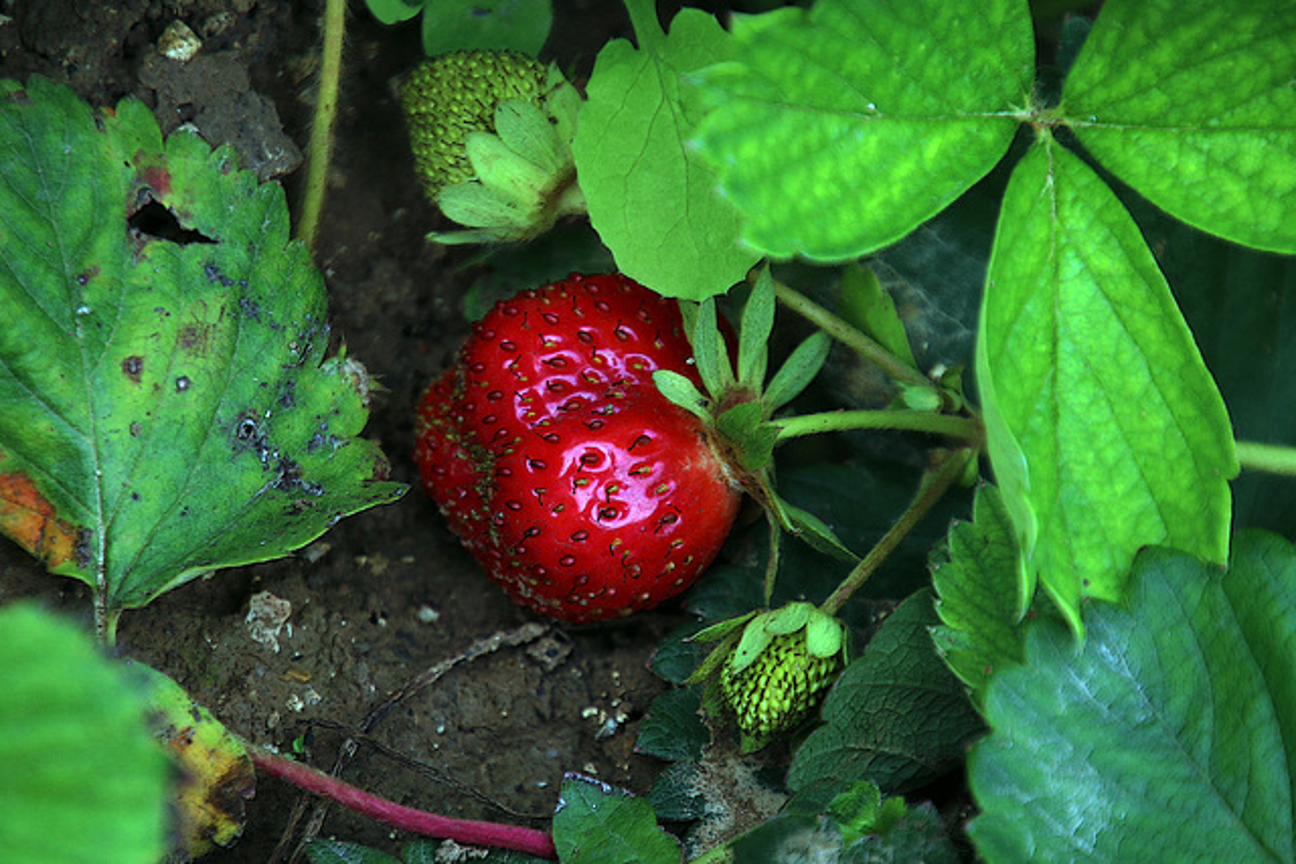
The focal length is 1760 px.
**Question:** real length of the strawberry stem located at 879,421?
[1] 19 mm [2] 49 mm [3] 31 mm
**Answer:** 1

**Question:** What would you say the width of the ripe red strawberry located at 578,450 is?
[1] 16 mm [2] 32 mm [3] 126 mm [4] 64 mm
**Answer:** 2

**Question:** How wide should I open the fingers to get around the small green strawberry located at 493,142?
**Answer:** 17 mm

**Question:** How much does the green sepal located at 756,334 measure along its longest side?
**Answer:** 11 mm

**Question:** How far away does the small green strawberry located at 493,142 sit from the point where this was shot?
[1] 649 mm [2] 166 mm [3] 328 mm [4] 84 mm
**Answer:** 2

